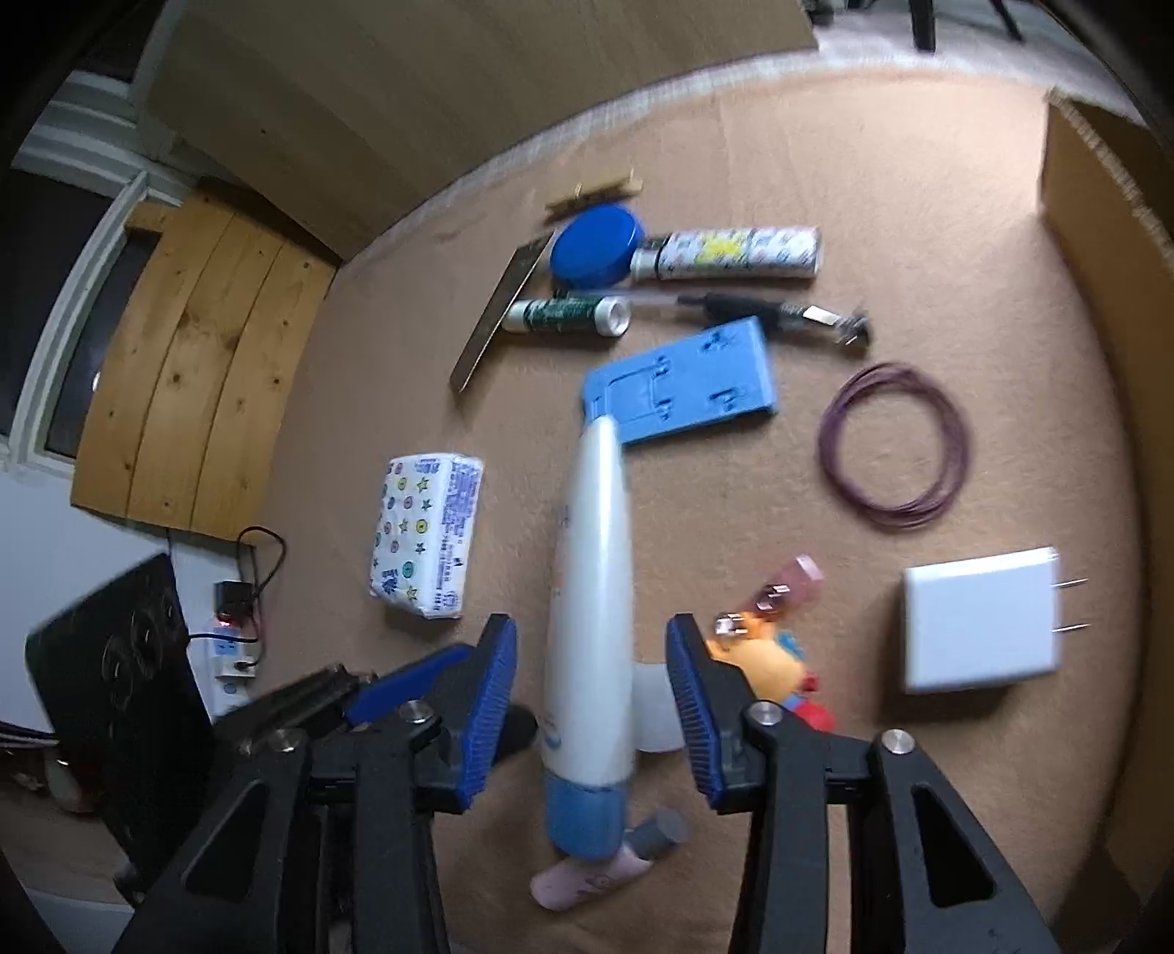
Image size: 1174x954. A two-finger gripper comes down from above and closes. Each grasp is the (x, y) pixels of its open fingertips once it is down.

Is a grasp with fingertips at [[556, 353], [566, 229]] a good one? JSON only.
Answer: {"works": true}

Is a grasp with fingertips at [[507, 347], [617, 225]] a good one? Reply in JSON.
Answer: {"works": false, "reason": "too_narrow"}

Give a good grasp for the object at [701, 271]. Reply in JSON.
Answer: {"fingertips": [[576, 348], [643, 207]]}

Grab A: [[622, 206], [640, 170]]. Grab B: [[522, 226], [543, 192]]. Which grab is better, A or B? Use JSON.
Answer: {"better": "A", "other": "misses"}

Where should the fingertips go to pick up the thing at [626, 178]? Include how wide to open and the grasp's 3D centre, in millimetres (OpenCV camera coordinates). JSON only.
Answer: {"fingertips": [[541, 215], [658, 178]], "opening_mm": 81, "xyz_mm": [3, -180, 217]}

